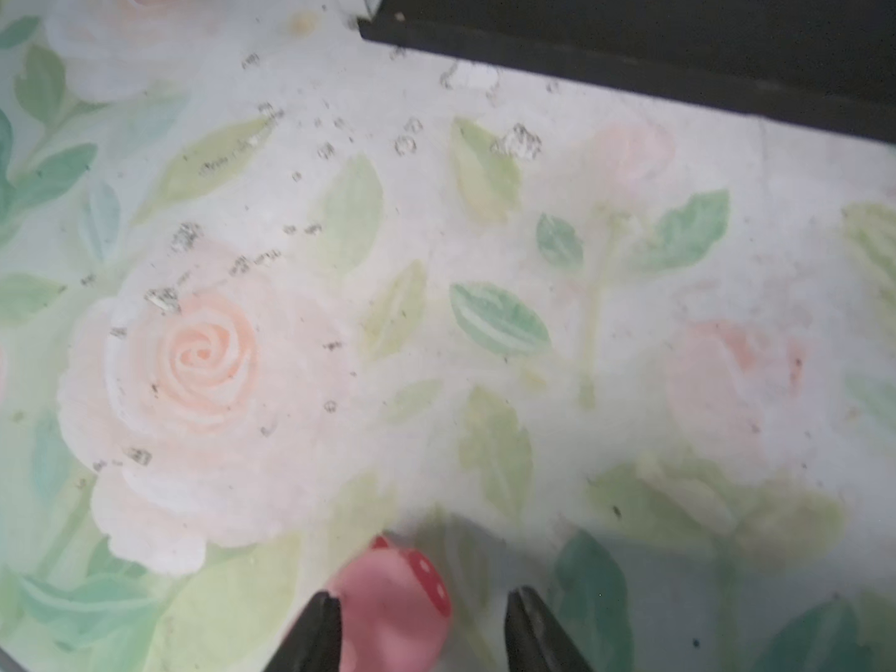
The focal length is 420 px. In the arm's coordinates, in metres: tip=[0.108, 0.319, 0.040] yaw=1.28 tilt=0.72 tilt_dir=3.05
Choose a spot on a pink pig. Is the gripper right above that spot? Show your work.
Pink pig: pixel (386, 619)
Spot straight below the gripper: (421, 592)
Gap right in the picture ≈ -0.008 m
Gap up in the picture ≈ -0.005 m
Picture right, in the arm's axes = (cos(yaw), sin(yaw)) = (cos(1.28), sin(1.28)) = (0.287, 0.958)
Picture up, in the arm's axes = (-sin(yaw), cos(yaw)) = (-0.958, 0.287)
Move = gap right · picture right + gap up · picture up = -0.008 · (0.287, 0.958) + (-0.005) · (-0.958, 0.287) = (0.002, -0.009) m
Target = tip + move = (0.108, 0.319) + (0.002, -0.009) = (0.110, 0.310) m
Length of the move = √(0.002² + (-0.009)²) = 0.009 m
Lined up (within 0.02 m)? 0.009 < 0.02, so yes
